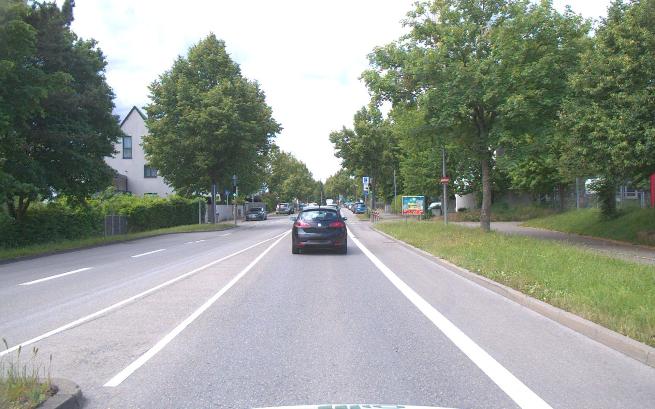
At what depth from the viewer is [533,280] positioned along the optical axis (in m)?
10.0

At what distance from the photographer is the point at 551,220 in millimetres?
33523

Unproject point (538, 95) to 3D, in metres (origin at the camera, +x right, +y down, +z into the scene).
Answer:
(8.03, -3.93, 21.50)

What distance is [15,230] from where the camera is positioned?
90.3 feet

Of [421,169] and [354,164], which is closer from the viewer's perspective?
[421,169]

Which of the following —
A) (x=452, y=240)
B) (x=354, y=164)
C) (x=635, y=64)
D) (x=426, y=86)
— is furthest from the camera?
(x=354, y=164)

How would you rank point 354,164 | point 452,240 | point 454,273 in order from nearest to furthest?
point 454,273
point 452,240
point 354,164

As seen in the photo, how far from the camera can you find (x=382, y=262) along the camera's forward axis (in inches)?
565

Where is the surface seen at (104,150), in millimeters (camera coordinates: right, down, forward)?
(-12103, -2551, 29221)

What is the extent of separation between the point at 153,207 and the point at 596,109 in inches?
1382

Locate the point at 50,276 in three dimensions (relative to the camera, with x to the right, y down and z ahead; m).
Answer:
(-6.28, 1.60, 12.26)

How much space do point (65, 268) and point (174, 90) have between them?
81.2 feet

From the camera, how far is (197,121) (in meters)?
35.3

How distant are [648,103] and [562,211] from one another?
19.4 m

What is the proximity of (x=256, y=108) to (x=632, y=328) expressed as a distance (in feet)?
112

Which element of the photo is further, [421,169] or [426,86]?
[421,169]

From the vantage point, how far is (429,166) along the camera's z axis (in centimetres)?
4381

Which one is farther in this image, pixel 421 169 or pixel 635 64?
pixel 421 169

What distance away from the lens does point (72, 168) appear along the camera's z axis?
2638cm

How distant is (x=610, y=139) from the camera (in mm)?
18394

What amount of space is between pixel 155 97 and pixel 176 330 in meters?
33.7

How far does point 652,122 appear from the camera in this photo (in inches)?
686

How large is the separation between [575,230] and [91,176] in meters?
25.0
